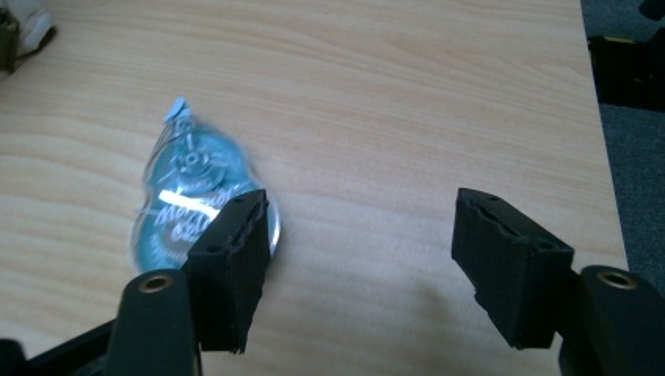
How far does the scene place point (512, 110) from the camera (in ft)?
0.532

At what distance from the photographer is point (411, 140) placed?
154 millimetres

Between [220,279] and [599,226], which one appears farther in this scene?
[599,226]

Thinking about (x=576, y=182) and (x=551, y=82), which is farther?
(x=551, y=82)

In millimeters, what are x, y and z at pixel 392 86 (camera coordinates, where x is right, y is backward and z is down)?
(31, -173, -51)

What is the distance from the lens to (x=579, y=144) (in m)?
0.150

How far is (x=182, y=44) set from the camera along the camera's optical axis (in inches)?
7.77

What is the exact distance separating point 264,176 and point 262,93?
0.052 meters

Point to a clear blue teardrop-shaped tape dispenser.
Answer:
(188, 204)

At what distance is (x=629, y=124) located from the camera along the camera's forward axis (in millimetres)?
1048

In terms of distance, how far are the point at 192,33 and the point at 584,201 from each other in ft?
0.720

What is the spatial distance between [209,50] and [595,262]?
208 millimetres

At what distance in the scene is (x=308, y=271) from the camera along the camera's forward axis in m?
0.123

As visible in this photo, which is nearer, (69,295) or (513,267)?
(513,267)

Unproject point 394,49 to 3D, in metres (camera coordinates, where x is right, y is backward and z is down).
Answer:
(0.035, -0.189, -0.077)

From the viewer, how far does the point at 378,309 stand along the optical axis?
115mm

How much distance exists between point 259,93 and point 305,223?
0.079 m

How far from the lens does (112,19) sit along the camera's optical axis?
0.214 metres
